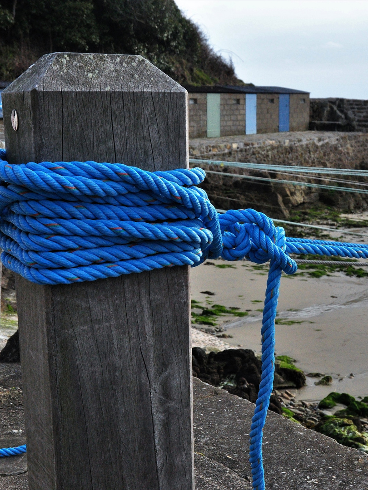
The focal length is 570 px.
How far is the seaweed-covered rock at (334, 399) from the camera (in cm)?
550.8
